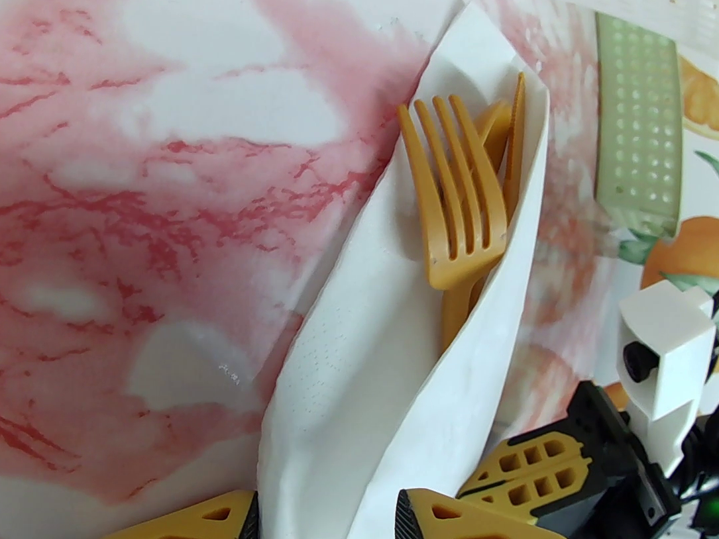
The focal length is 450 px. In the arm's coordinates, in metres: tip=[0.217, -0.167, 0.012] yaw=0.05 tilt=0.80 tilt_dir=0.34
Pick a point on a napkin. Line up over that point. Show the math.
Napkin: at (368, 416)
Where the gripper would land: (276, 474)
Gap right in the picture ≈ 0.029 m
Gap up in the picture ≈ 0.006 m
Picture right, in the arm's axes = (cos(yaw), sin(yaw)) = (cos(0.05), sin(0.05)) = (0.999, 0.050)
Picture up, in the arm's axes = (-sin(yaw), cos(yaw)) = (-0.050, 0.999)
Move = gap right · picture right + gap up · picture up = 0.029 · (0.999, 0.050) + 0.006 · (-0.050, 0.999) = (0.029, 0.007) m
Goal = tip + move = (0.217, -0.167) + (0.029, 0.007) = (0.246, -0.160) m
Length of the move = √(0.029² + 0.007²) = 0.030 m
Lined up before the move (within 0.02 m)? 0.030 ≥ 0.02, so no
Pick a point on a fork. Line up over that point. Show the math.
Fork: at (460, 196)
Where the gripper would land: (276, 474)
Gap right in the picture ≈ 0.045 m
Gap up in the picture ≈ 0.063 m
Picture right, in the arm's axes = (cos(yaw), sin(yaw)) = (cos(0.05), sin(0.05)) = (0.999, 0.050)
Picture up, in the arm's axes = (-sin(yaw), cos(yaw)) = (-0.050, 0.999)
Move = gap right · picture right + gap up · picture up = 0.045 · (0.999, 0.050) + 0.063 · (-0.050, 0.999) = (0.042, 0.065) m
Goal = tip + move = (0.217, -0.167) + (0.042, 0.065) = (0.259, -0.102) m
Length of the move = √(0.042² + 0.065²) = 0.077 m
Lined up before the move (within 0.02 m)? 0.077 ≥ 0.02, so no
